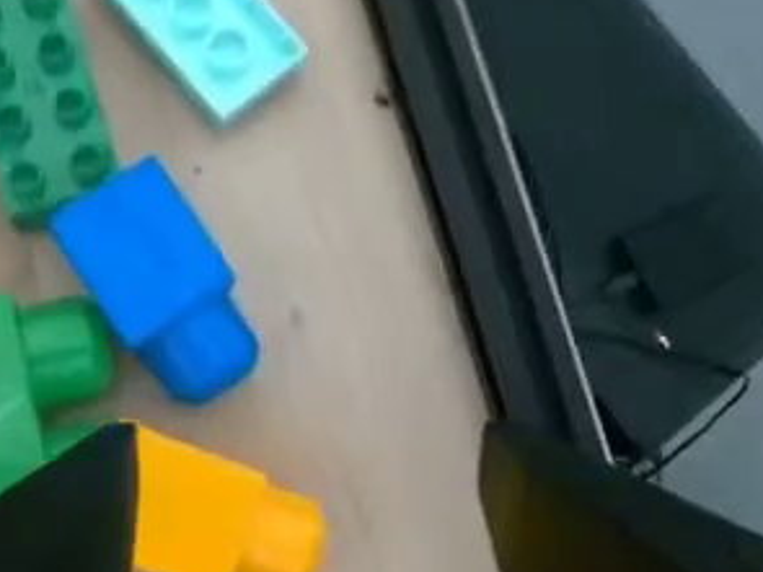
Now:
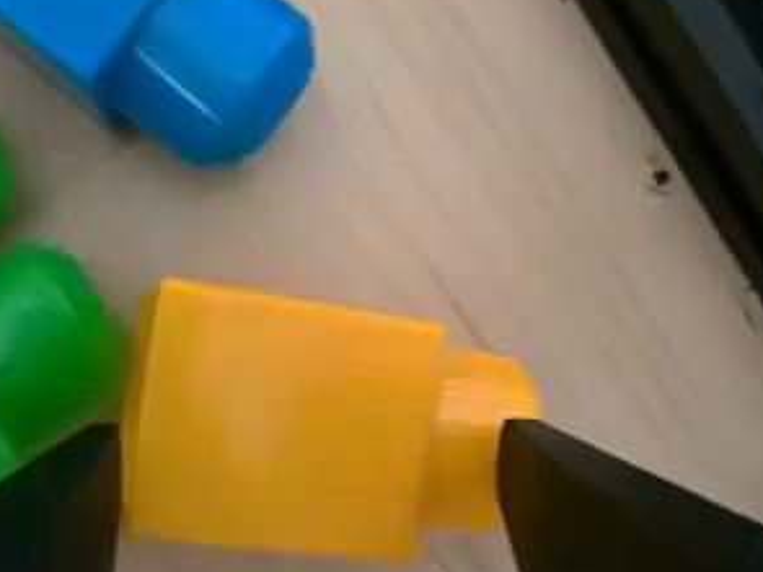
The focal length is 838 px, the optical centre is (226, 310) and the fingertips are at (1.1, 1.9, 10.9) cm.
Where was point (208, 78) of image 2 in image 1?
[198, 363]
